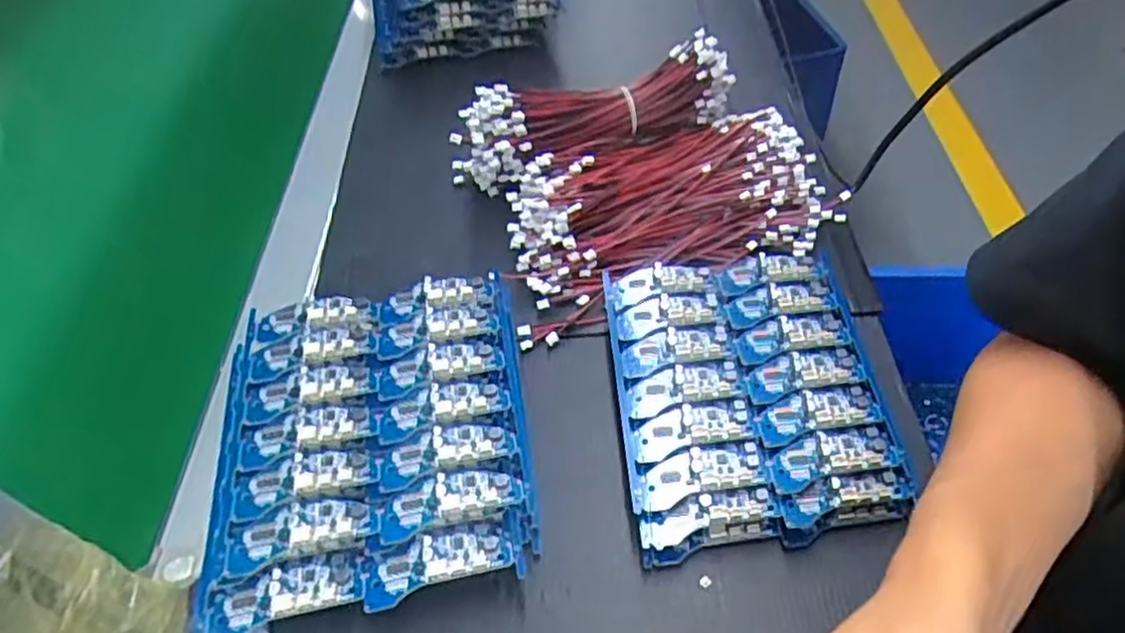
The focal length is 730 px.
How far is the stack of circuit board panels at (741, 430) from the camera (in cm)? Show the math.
Edges: (758, 253), (801, 548)
Physical span ≈ 16.6 cm
Apparent span = √((801 - 758)² + (548 - 253)²) = 298 px
Depth = focal length × physical span / apparent span = 730 × 16.6 / 298 = 40.7 cm
